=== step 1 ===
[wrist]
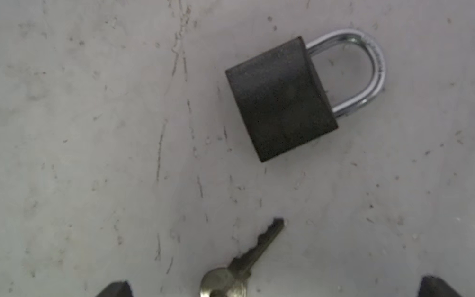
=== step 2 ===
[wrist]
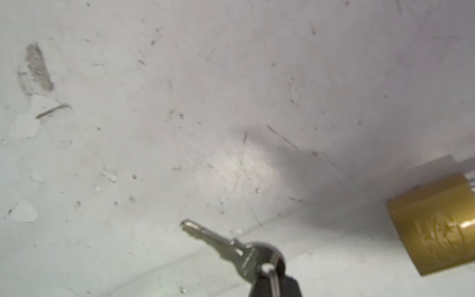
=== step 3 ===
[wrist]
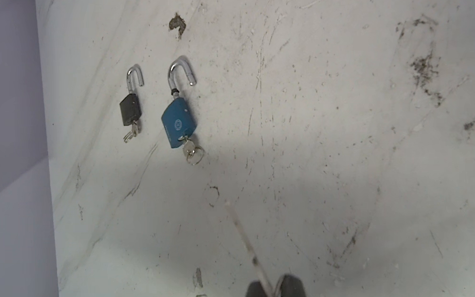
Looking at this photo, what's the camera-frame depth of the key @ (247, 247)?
0.287 m
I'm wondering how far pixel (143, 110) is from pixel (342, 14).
0.279 m
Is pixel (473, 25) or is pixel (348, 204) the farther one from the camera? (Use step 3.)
pixel (348, 204)
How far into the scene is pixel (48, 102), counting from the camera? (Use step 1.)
0.133 m
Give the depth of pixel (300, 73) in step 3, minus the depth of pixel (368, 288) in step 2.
0.107 m
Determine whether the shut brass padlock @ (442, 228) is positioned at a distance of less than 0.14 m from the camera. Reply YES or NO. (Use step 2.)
YES
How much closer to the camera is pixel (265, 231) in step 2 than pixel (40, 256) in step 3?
0.632 m
